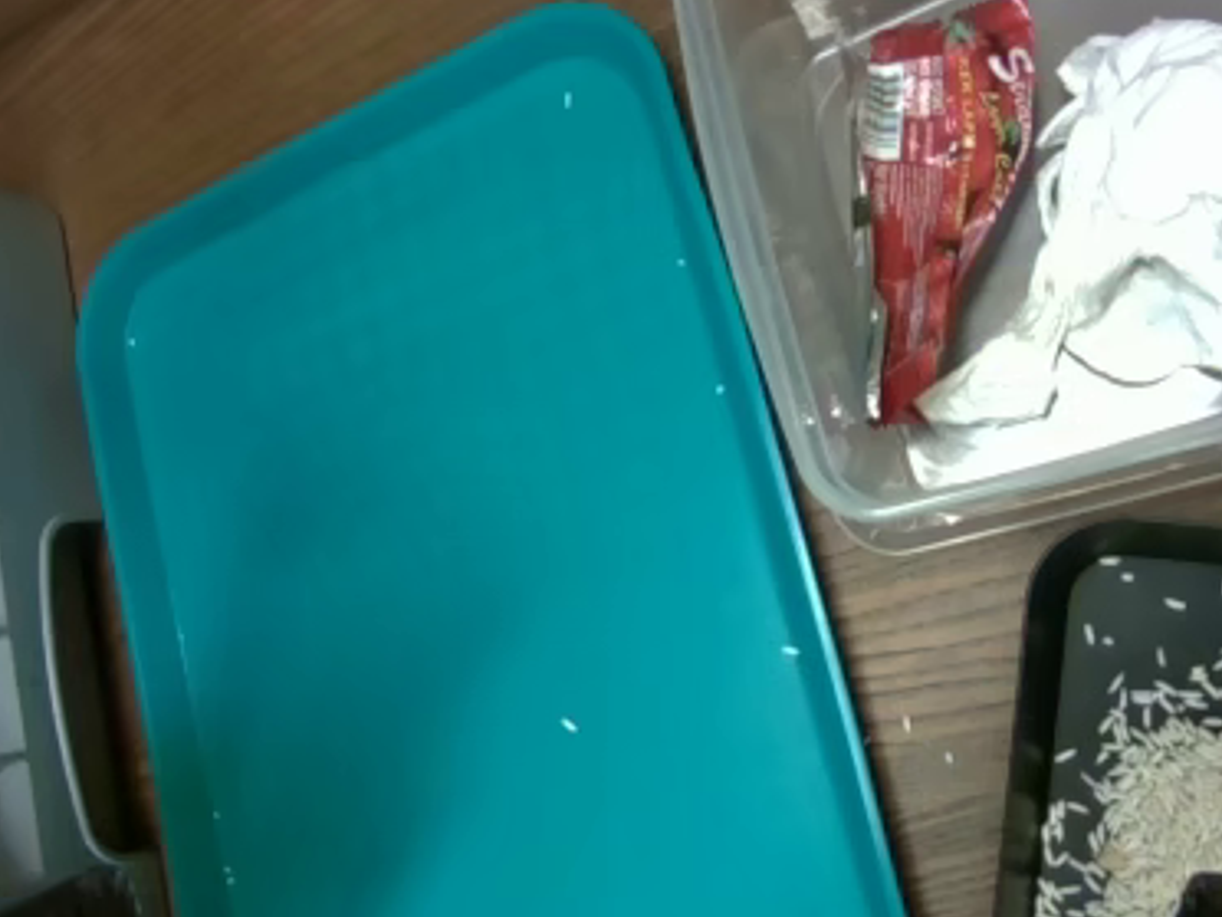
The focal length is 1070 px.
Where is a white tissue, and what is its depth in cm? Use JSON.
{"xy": [1203, 274], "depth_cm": 29.4}
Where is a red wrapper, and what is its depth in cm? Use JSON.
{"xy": [947, 70], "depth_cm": 33.1}
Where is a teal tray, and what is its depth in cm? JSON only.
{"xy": [451, 520], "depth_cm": 42.1}
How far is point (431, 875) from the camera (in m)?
0.418
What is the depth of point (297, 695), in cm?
44.7
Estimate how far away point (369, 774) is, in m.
0.431
